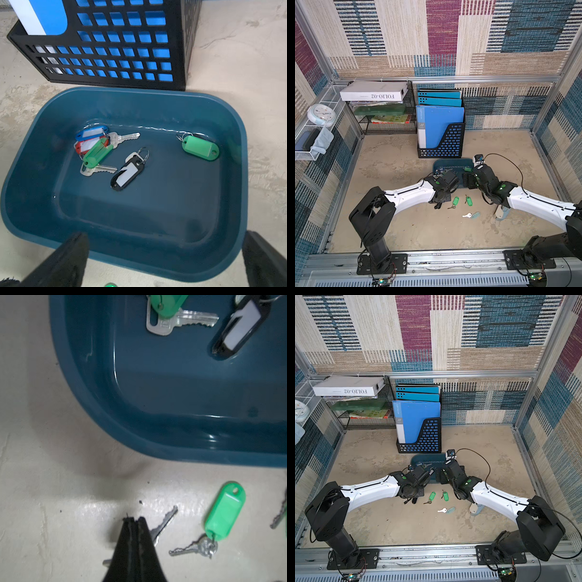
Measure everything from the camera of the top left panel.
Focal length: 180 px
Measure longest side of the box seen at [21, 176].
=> About 10 inches.
